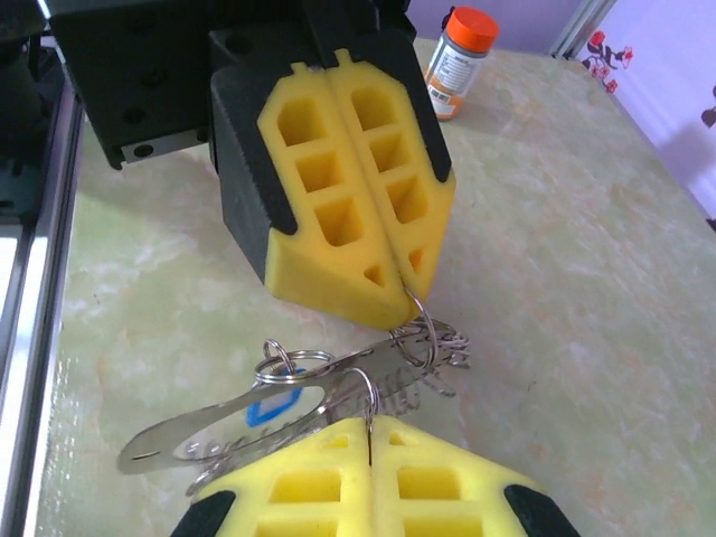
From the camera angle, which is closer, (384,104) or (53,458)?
(384,104)

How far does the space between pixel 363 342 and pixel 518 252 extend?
19.8 cm

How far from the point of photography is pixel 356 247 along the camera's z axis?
100 millimetres

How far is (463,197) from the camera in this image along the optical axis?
17.85 inches

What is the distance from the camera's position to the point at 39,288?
289mm

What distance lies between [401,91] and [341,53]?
0.055ft

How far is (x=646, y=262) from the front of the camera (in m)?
0.477

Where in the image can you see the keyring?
(432, 350)

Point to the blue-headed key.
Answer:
(272, 408)

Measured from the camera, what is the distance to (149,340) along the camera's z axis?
28.9cm

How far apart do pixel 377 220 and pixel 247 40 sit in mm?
50

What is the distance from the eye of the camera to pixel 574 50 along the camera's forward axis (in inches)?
30.27

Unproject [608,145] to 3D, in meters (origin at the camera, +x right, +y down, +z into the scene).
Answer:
(0.340, -0.170, 0.594)

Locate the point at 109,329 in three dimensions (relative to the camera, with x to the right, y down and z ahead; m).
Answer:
(-0.167, 0.040, 0.286)

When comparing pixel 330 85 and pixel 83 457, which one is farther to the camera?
pixel 83 457

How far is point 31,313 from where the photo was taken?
0.916 feet

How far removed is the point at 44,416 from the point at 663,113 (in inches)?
31.49

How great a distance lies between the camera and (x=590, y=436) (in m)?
0.339

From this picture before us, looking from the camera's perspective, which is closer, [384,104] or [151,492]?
[384,104]
